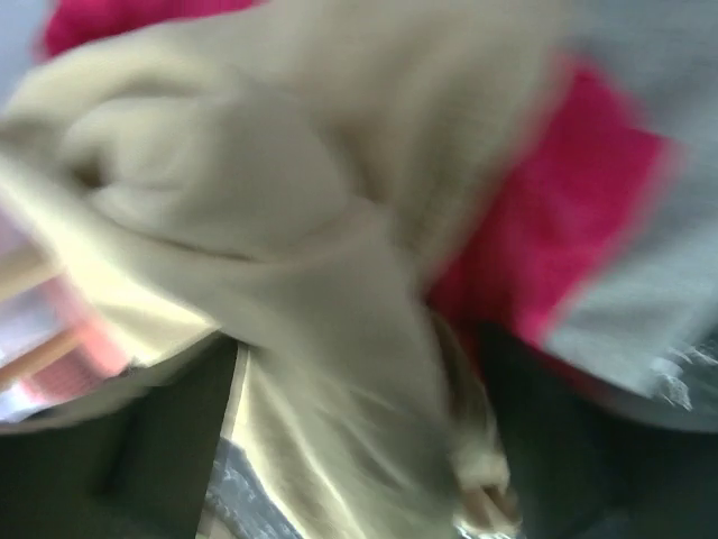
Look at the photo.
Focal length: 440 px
Query: How much left-right adjustment before the fingers are lined up with the tan cloth near <270, 168>?
Result: left 0.7 inches
